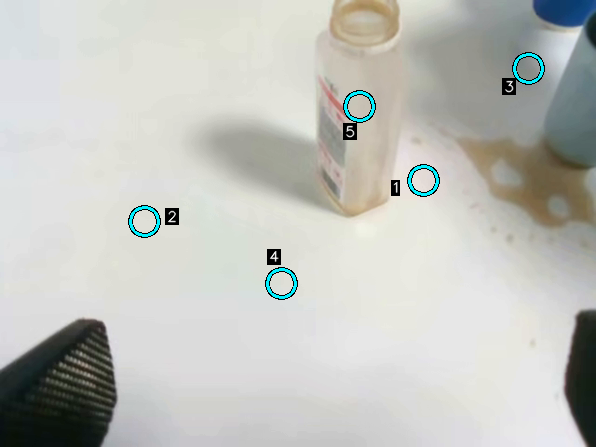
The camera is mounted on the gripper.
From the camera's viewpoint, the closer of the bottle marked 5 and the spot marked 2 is the bottle marked 5.
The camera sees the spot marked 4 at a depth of 35.7 centimeters.
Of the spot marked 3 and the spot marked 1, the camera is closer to the spot marked 1.
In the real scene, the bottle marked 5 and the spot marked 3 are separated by 24.9 centimeters, point to point.
